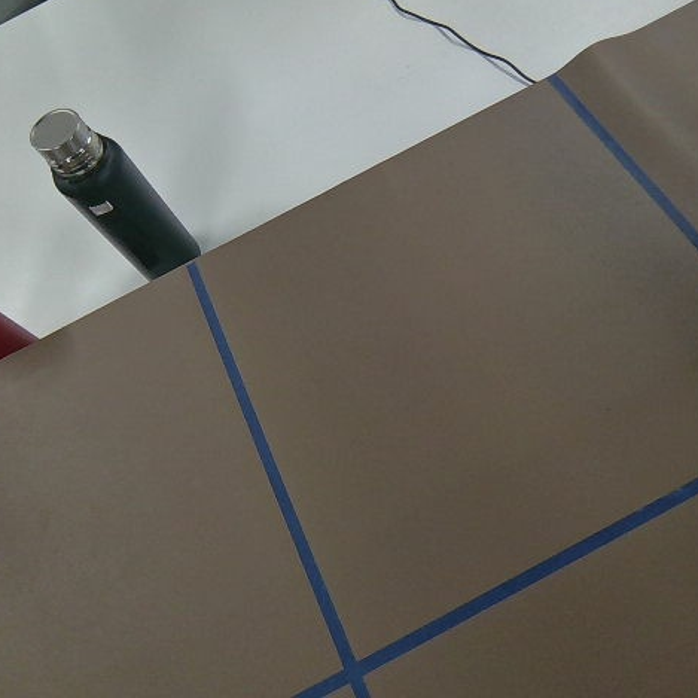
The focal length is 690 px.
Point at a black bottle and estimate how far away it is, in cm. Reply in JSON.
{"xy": [93, 170], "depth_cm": 63.1}
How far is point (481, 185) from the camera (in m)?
0.645
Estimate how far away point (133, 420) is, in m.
0.611
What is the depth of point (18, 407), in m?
0.641
